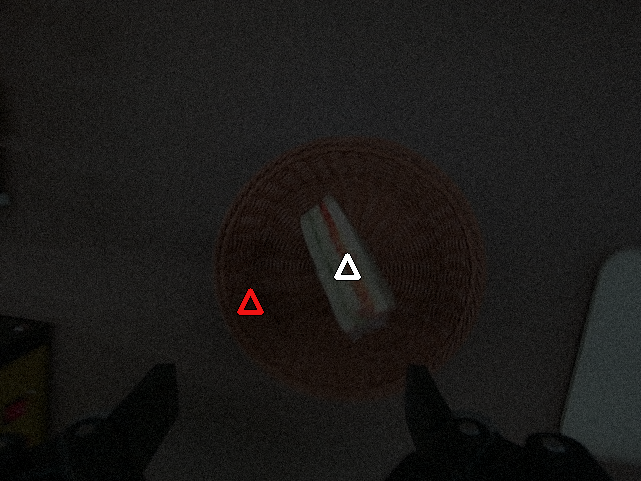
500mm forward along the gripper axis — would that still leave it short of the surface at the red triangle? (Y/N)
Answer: N.
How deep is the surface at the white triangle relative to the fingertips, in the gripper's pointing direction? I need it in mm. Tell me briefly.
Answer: It's 213mm.
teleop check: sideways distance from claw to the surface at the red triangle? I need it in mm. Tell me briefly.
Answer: 72mm to the left, roughly.
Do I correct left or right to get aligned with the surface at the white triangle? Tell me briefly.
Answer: I'm going with right.
